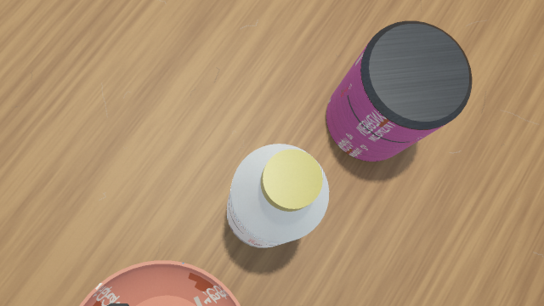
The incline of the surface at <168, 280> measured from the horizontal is 51°.
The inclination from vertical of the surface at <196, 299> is 47°.
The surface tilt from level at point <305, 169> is 0°.
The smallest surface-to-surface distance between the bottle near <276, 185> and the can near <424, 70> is 52 millimetres.
